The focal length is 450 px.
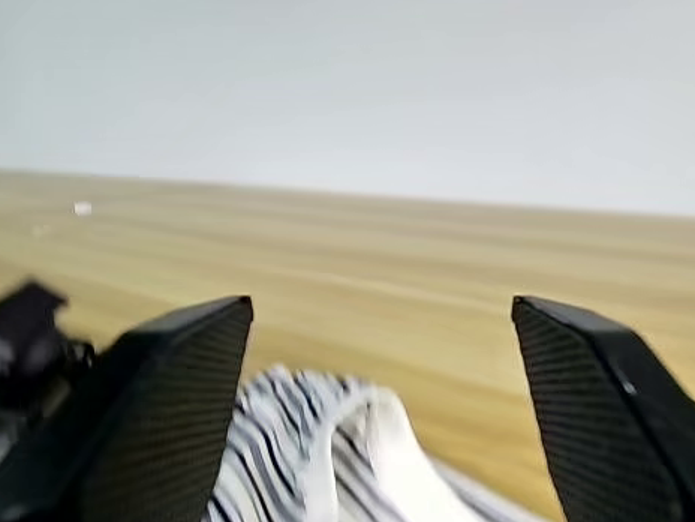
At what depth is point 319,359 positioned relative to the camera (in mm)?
357

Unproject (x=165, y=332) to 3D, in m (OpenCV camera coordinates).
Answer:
(-0.029, 0.011, 0.071)

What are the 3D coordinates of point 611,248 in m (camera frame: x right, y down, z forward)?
(0.296, -0.014, 0.519)

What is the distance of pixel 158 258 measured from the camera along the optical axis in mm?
547

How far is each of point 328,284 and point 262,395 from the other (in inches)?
7.96

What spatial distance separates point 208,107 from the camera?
2.538 ft

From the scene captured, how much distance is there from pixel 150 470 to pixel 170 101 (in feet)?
2.77

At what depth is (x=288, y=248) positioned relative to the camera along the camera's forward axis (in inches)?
22.56

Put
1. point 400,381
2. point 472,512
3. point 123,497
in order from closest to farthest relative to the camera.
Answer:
point 123,497
point 472,512
point 400,381

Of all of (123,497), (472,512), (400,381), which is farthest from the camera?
(400,381)

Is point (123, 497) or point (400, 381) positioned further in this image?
point (400, 381)

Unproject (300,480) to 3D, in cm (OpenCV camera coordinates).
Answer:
(-2.5, 11.6, 23.6)

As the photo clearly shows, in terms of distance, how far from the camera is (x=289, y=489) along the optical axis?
233 millimetres

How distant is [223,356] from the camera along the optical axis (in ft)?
0.28

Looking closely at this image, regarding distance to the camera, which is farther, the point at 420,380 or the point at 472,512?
the point at 420,380

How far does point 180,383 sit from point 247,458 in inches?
7.98

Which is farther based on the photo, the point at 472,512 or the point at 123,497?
the point at 472,512

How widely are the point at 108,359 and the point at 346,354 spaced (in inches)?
11.96

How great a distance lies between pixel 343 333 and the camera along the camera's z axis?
1.288 feet

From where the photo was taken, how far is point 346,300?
1.462ft

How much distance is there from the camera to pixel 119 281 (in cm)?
49.5

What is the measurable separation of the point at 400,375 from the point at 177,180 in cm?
66.9
